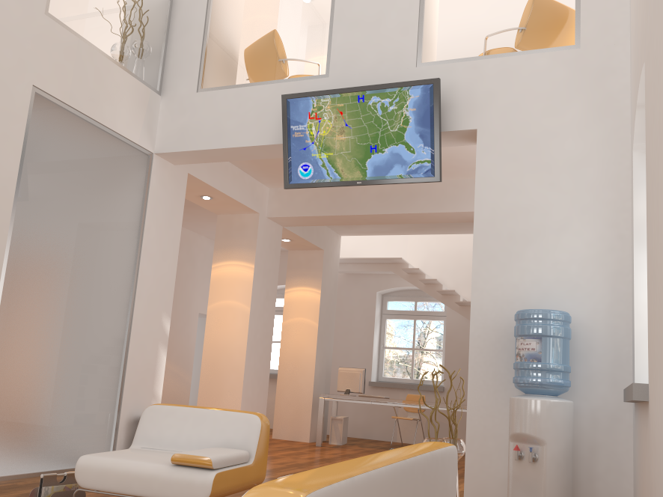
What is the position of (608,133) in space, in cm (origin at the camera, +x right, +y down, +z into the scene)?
(206, -85, 500)

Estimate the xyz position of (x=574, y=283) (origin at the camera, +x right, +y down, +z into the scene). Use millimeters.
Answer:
(1766, 254, 4850)

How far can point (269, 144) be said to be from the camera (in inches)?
239

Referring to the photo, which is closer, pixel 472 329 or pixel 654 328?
pixel 654 328

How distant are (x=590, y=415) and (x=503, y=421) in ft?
1.93

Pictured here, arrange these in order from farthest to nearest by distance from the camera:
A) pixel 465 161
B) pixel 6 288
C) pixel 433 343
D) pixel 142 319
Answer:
pixel 433 343
pixel 465 161
pixel 142 319
pixel 6 288

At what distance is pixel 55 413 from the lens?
17.5 feet

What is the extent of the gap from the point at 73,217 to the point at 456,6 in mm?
3701

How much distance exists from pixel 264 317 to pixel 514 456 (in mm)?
4778

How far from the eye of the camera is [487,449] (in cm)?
482

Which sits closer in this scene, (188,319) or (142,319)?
(142,319)

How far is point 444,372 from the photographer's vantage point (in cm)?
1140

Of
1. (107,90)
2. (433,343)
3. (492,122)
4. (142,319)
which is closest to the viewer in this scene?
(492,122)

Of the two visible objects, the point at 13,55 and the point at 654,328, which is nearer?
the point at 654,328

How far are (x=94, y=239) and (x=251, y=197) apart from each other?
2879mm

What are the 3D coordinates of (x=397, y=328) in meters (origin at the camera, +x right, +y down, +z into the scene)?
(1.40, 1.70, 14.04)

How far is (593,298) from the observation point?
4781mm

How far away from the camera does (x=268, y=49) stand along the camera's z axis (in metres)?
6.34

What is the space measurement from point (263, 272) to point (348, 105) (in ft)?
11.8

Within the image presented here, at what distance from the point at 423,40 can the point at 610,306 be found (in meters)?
2.70

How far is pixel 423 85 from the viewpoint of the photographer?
5350 millimetres

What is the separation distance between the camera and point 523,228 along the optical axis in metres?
5.07

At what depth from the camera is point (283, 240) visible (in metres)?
10.1
